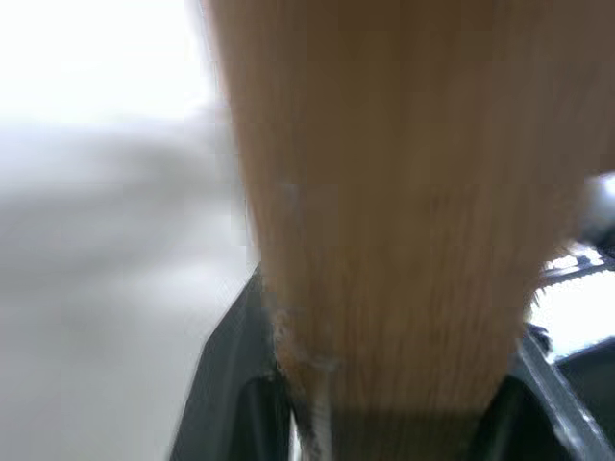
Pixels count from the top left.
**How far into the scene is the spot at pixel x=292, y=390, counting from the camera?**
The spot at pixel x=292, y=390 sits about 6.3 cm away.

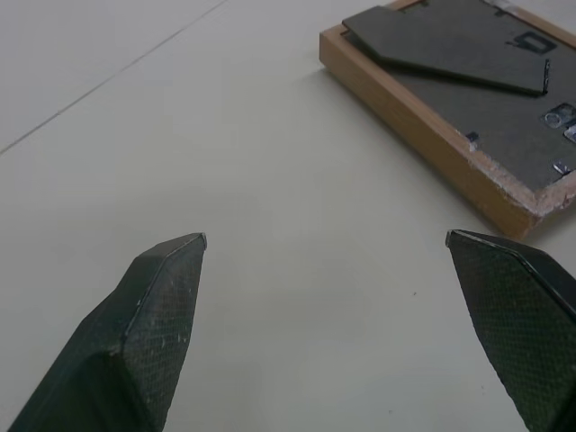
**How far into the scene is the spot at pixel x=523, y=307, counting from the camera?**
The spot at pixel x=523, y=307 sits about 6.9 cm away.

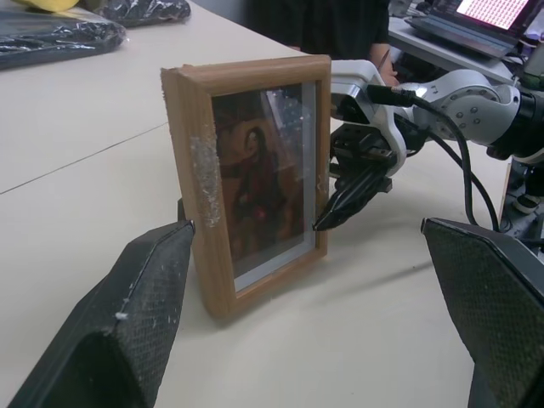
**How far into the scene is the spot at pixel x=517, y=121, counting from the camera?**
The spot at pixel x=517, y=121 sits about 30.5 cm away.

